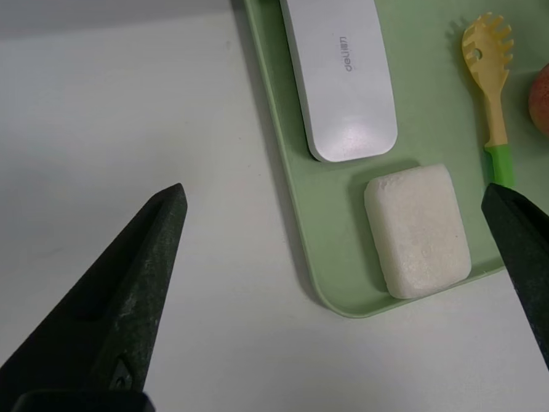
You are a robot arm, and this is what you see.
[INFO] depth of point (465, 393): 30 cm
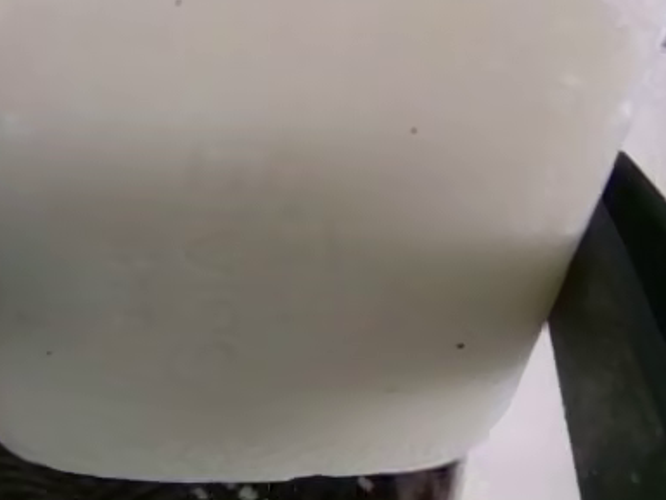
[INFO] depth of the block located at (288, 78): 8 cm
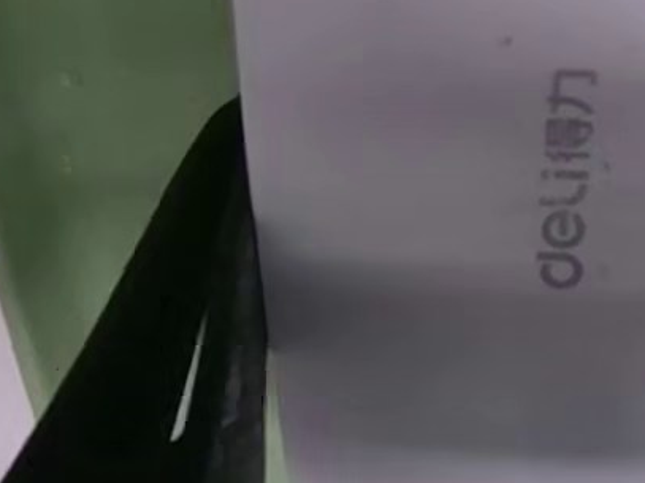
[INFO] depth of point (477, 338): 11 cm
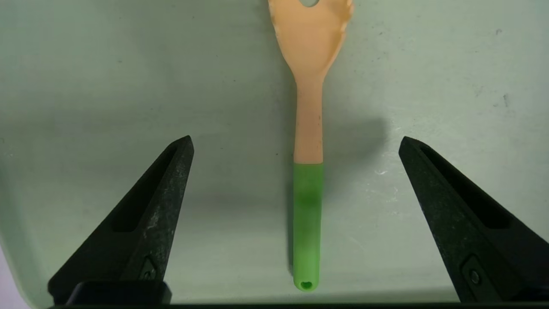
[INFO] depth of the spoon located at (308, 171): 14 cm
